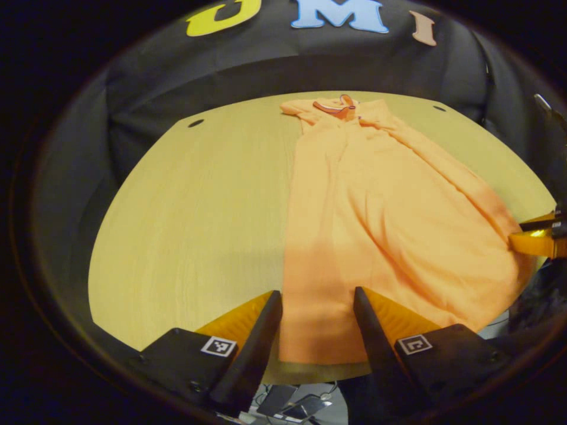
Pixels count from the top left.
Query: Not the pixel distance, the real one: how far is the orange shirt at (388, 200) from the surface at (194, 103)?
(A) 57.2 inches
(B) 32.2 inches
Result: (B) 32.2 inches
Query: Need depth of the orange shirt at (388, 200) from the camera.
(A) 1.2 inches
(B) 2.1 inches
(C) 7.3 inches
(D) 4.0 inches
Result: (C) 7.3 inches
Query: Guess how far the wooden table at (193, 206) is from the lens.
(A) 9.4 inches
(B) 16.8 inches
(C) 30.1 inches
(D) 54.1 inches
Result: (A) 9.4 inches
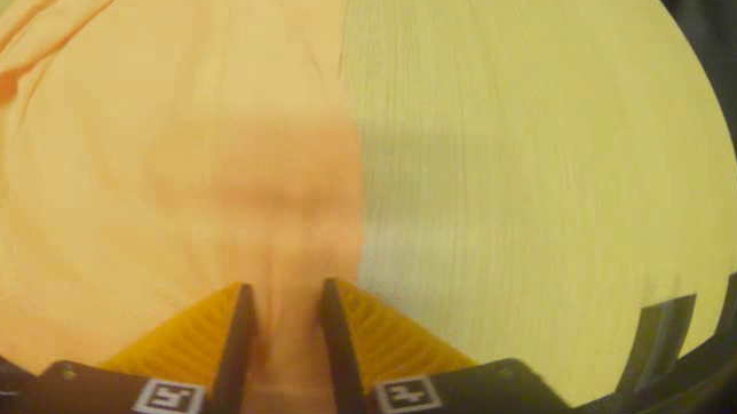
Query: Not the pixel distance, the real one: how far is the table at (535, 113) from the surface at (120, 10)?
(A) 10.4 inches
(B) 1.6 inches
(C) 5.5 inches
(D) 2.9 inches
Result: (A) 10.4 inches
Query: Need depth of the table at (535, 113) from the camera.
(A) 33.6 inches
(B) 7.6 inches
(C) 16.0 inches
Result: (B) 7.6 inches
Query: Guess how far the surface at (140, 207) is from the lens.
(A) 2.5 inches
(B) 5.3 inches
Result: (B) 5.3 inches
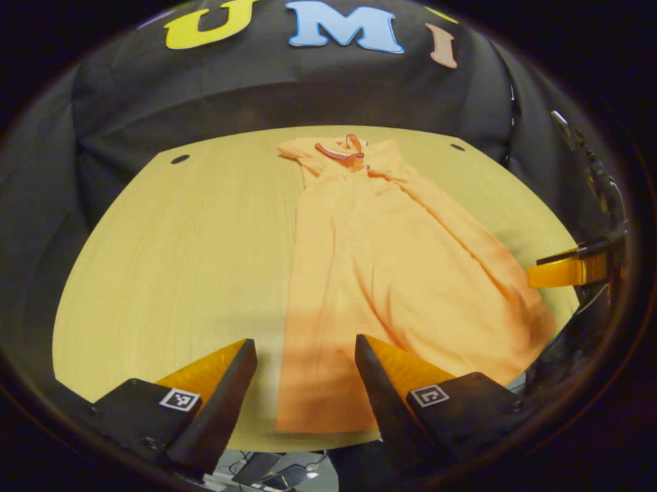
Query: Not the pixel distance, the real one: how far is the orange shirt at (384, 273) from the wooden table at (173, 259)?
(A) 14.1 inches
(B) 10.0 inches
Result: (B) 10.0 inches
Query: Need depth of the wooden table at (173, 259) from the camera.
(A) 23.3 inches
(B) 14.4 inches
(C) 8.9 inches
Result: (C) 8.9 inches
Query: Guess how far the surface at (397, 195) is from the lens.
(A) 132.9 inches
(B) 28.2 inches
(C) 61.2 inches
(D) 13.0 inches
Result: (D) 13.0 inches
